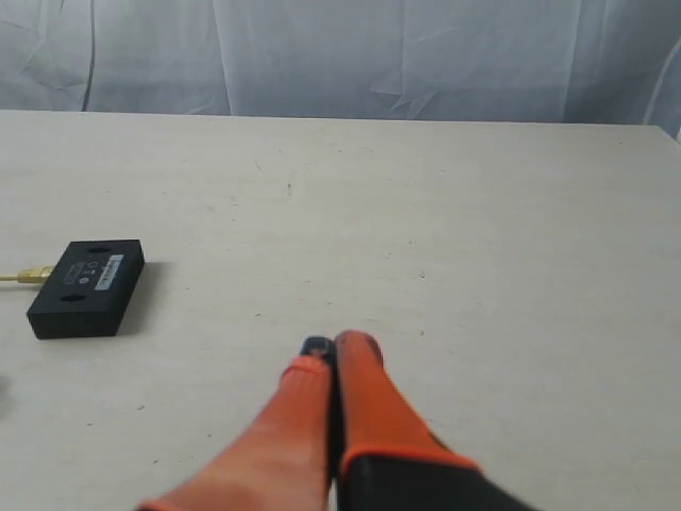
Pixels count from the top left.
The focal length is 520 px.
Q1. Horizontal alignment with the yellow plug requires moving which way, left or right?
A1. Left

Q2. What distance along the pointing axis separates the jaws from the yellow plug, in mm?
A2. 255 mm

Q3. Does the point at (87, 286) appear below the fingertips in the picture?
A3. No

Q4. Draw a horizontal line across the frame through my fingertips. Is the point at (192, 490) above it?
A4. No

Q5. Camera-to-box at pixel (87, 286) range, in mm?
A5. 365 mm

